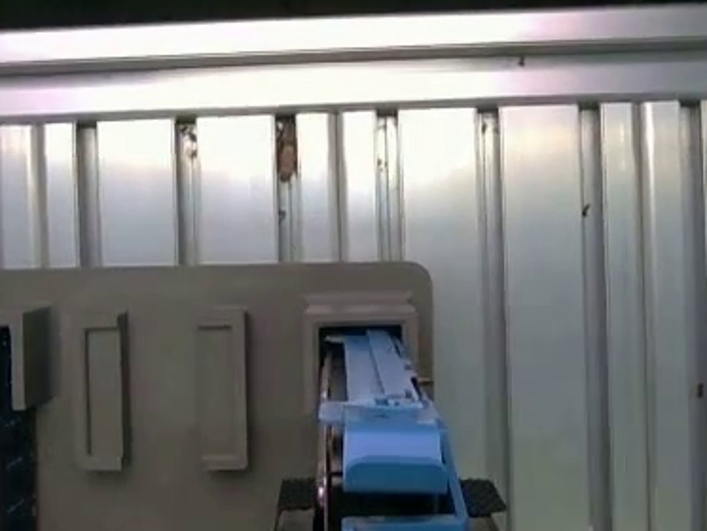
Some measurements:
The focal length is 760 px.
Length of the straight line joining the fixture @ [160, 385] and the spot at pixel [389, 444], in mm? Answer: 176 mm
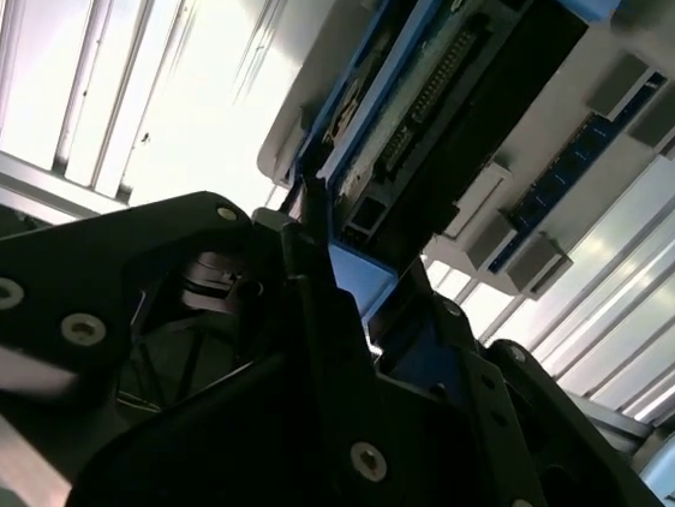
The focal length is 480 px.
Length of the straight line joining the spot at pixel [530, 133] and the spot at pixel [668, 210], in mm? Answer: 121 mm
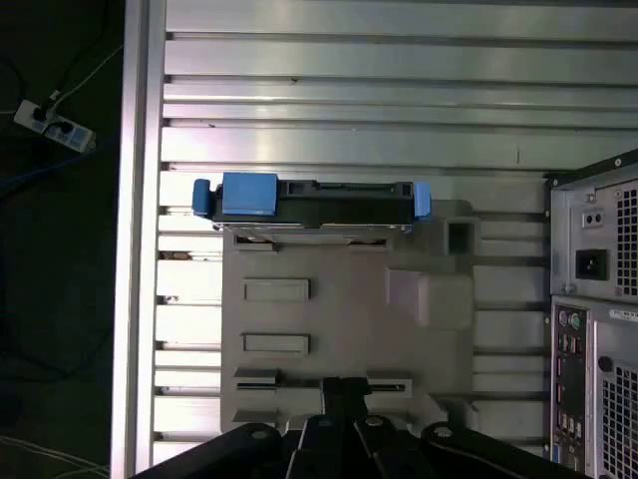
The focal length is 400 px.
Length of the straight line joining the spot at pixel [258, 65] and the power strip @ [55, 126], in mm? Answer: 1079 mm
